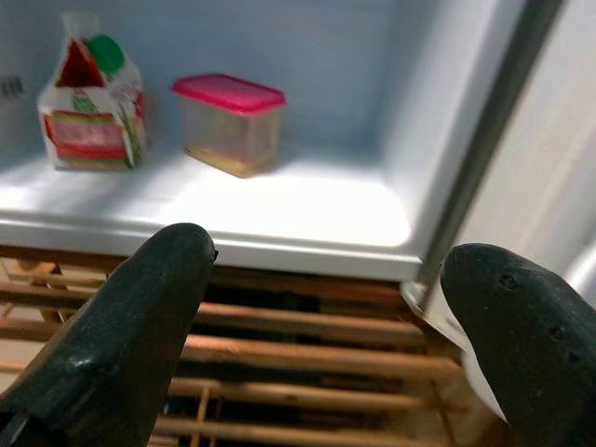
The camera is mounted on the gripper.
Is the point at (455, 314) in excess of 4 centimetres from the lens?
Yes.
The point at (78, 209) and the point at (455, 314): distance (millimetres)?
approx 284 millimetres
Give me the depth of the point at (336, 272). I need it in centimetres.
Maybe 29.1 centimetres.
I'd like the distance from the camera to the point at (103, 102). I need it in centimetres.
The point at (103, 102) sits about 30.7 centimetres away.
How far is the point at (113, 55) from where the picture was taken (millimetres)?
The camera is 312 millimetres from the point at (113, 55).
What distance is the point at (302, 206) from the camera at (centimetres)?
The point at (302, 206) sits about 30.8 centimetres away.
